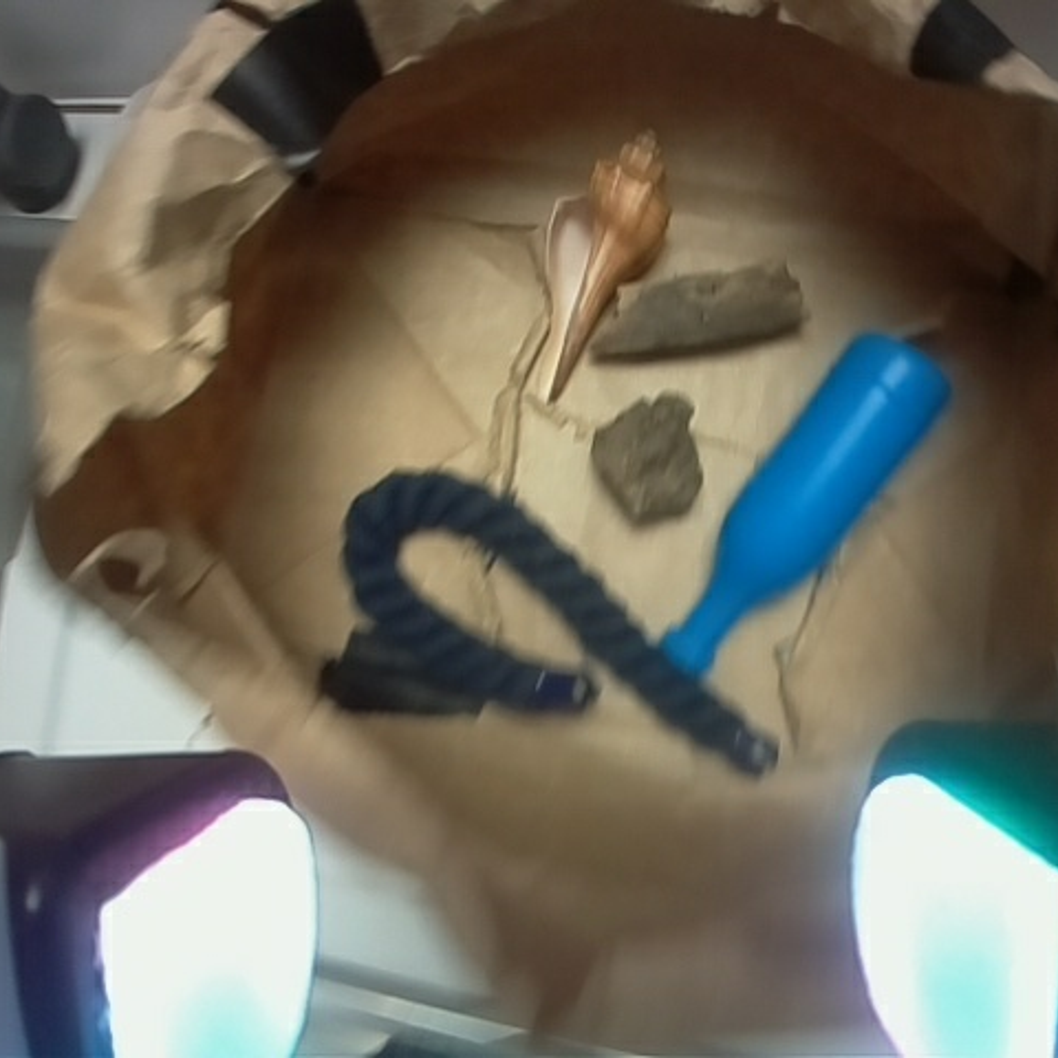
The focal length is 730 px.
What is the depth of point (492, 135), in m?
0.250
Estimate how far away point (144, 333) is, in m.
0.165
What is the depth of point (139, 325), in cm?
16.5
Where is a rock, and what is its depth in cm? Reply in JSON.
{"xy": [646, 457], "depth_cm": 24.4}
